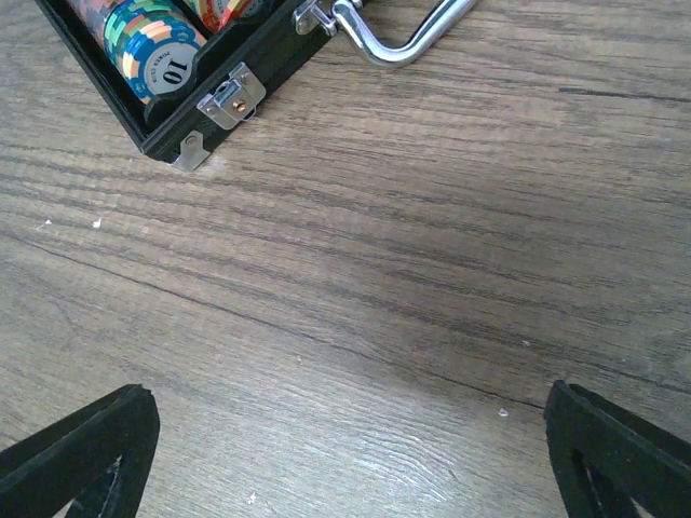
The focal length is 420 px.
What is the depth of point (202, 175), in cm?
20.8
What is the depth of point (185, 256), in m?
0.204
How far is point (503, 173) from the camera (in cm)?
16.9
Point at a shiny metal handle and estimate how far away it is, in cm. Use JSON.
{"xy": [396, 56], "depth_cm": 17.7}
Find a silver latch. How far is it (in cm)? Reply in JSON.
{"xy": [231, 105], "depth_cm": 17.9}
